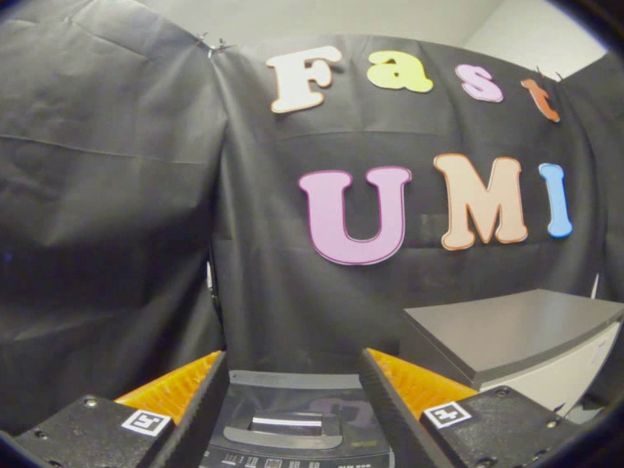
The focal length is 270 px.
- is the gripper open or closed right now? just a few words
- it's open
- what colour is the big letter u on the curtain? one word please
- purple
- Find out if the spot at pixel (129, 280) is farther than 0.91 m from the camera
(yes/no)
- No
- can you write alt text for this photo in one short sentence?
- a gripper with two fingers faces a black curtain decorated with colourful letters spelling "fast umi".
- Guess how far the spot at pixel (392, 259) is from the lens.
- The depth is 0.673 m.
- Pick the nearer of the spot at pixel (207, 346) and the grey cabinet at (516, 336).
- The grey cabinet at (516, 336) is in front.
